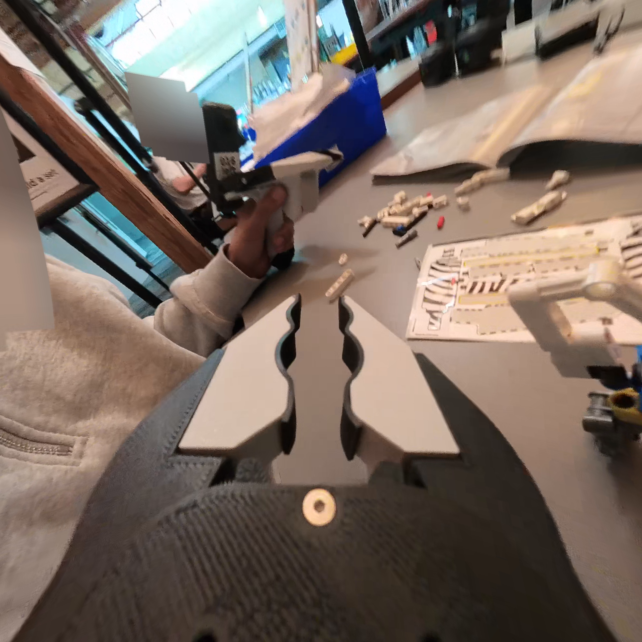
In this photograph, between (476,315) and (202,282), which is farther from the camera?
(202,282)

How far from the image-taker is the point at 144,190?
62.23 inches

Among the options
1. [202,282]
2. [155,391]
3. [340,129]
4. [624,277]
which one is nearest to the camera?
[624,277]

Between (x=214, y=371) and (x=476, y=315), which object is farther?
(x=476, y=315)

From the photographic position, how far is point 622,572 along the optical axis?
0.09 metres

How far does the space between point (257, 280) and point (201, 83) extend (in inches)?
236.40

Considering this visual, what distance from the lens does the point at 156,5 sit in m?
4.00

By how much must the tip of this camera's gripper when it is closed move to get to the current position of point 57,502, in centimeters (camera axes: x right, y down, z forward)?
(-16.2, 12.6, 1.2)

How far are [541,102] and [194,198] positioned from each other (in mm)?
2125

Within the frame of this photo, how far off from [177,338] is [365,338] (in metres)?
0.33

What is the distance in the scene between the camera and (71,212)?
3852mm

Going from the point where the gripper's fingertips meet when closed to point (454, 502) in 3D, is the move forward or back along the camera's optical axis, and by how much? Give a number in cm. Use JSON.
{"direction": "back", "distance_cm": 9.9}

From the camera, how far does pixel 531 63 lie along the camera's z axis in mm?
405

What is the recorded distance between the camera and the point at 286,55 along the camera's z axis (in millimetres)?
4387

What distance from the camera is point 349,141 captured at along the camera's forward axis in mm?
517

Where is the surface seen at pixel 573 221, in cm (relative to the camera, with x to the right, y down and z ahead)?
(18.0, -7.1, 19.2)

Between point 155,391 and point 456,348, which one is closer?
point 456,348

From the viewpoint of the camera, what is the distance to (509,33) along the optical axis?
1.798 feet

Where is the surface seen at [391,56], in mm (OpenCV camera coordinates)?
(671, -2527, 2568)

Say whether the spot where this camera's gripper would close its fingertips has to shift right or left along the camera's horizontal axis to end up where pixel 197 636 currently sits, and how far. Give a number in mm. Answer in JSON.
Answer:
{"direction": "left", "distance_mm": 17}

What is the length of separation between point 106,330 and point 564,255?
37.1 cm

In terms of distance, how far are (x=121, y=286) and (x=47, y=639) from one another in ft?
14.57

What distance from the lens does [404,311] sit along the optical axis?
0.22m

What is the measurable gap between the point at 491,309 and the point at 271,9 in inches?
251.36

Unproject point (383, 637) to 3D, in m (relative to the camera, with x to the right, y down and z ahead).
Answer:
(0.009, 0.043, 0.037)

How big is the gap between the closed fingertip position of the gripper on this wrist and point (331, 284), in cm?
14.6

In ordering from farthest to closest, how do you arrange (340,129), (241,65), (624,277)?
1. (241,65)
2. (340,129)
3. (624,277)
